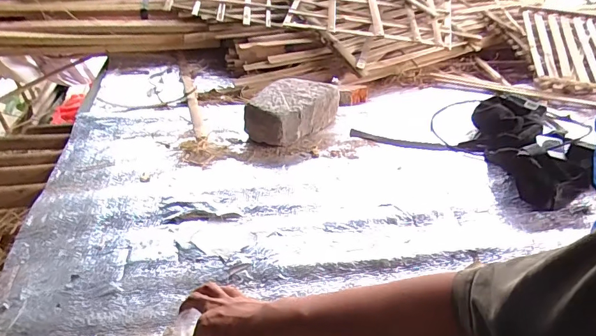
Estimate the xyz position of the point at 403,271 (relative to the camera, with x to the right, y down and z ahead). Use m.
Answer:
(0.174, 0.170, 0.686)

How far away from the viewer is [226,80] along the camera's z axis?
1315mm

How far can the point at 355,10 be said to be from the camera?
139.3cm

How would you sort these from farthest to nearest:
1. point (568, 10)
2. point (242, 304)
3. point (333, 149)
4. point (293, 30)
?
point (568, 10) → point (293, 30) → point (333, 149) → point (242, 304)

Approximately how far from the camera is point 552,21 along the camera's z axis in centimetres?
143.9

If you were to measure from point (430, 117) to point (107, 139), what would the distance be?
2.686 feet

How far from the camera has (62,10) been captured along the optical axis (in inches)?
55.76

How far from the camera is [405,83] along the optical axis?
1318 millimetres

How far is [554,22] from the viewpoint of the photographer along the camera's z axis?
1437 mm

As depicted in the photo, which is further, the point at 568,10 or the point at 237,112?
the point at 568,10

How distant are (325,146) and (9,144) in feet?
2.52

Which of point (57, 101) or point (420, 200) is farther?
point (57, 101)

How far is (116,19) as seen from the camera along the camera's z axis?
4.745ft

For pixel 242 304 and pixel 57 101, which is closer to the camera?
pixel 242 304

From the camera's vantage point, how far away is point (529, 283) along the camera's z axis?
0.31 metres

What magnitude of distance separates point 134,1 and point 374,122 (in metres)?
0.99

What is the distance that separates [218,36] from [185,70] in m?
0.16

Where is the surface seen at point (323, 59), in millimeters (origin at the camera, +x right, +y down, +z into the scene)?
(79, -340, 1301)

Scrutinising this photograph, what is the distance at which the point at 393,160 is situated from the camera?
0.94 m

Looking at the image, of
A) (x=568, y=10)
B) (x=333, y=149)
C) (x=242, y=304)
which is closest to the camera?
(x=242, y=304)

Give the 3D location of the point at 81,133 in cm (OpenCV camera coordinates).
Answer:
(-52.6, -8.3, 101.1)

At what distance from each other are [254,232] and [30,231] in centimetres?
40.0

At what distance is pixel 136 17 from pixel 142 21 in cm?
2.8
